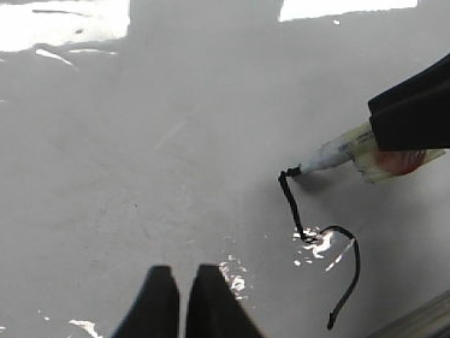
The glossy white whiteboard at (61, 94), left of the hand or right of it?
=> left
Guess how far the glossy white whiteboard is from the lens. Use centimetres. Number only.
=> 29.0
